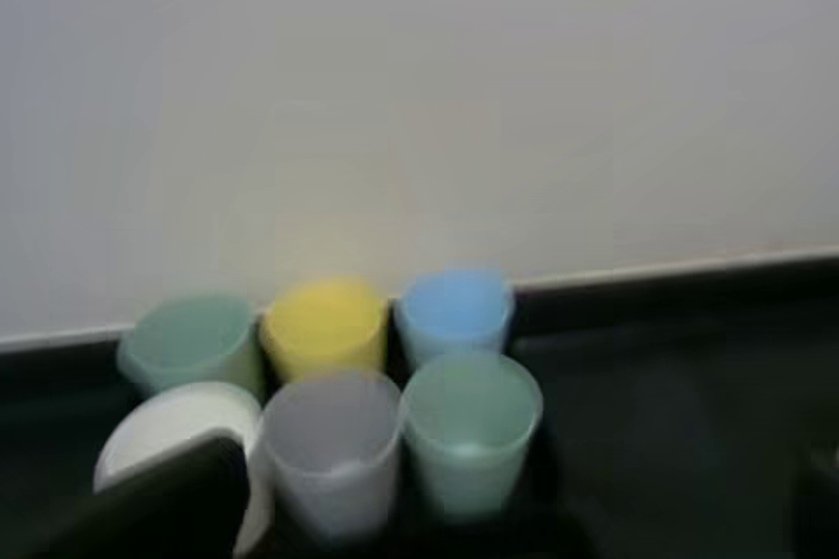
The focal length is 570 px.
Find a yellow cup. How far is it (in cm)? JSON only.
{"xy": [321, 332], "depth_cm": 36.5}
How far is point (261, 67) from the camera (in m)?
0.322
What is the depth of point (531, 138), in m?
0.385
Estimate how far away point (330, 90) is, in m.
0.338
